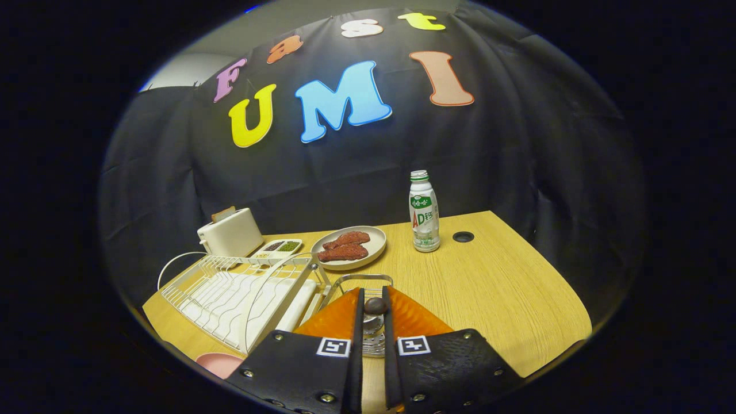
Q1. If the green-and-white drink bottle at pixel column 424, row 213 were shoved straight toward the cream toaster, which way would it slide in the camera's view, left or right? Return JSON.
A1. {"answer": "left"}

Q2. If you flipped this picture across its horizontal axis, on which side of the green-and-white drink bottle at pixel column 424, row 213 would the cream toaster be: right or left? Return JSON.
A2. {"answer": "left"}

